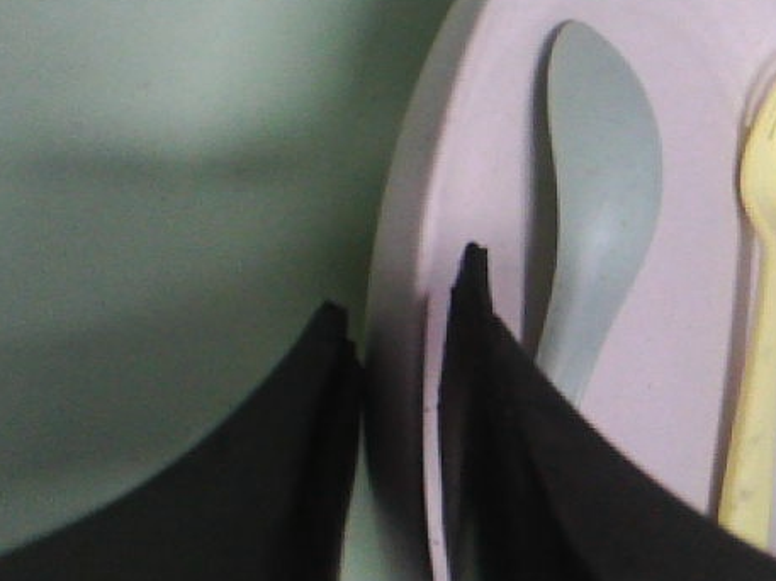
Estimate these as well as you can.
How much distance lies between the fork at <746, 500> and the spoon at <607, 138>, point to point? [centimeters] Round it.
12
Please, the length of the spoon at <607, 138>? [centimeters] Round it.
8
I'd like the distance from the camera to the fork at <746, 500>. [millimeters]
239
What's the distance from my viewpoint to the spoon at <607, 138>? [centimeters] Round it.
19
